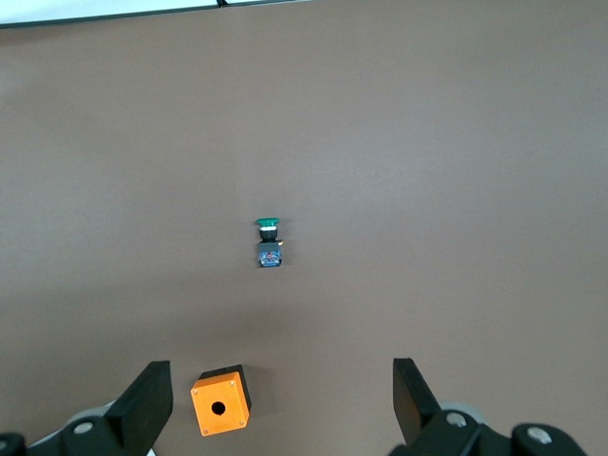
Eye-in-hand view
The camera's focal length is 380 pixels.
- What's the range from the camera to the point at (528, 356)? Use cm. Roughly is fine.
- 64 cm
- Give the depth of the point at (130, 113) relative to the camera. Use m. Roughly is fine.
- 0.63 m
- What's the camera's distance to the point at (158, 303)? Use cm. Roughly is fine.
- 65 cm
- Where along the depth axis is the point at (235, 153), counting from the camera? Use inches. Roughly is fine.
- 25 in
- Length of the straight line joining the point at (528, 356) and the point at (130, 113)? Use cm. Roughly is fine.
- 80 cm
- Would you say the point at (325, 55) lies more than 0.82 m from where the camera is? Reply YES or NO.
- NO
